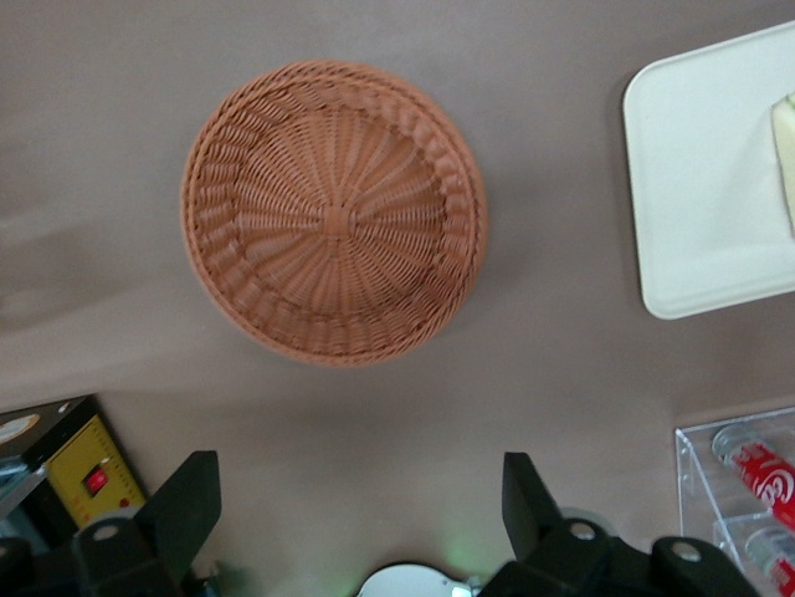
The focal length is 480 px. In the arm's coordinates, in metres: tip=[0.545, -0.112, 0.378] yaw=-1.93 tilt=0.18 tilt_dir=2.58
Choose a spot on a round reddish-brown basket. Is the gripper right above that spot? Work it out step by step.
Round reddish-brown basket: pixel (336, 198)
Spot straight below the gripper: (399, 238)
Error right in the image ~ -0.064 m
Error up in the image ~ 0.042 m
Image right, in the arm's axes = (cos(yaw), sin(yaw)) = (cos(-1.93), sin(-1.93)) = (-0.352, -0.936)
Image up, in the arm's axes = (-sin(yaw), cos(yaw)) = (0.936, -0.352)
Move = error right * image right + error up * image up = -0.064 * (-0.352, -0.936) + 0.042 * (0.936, -0.352) = (0.062, 0.045) m
Goal = tip + move = (0.545, -0.112) + (0.062, 0.045) = (0.607, -0.067) m
Length of the move = sqrt(0.062**2 + 0.045**2) = 0.077 m
Lined up (within 0.02 m)? 0.077 >= 0.02, so no
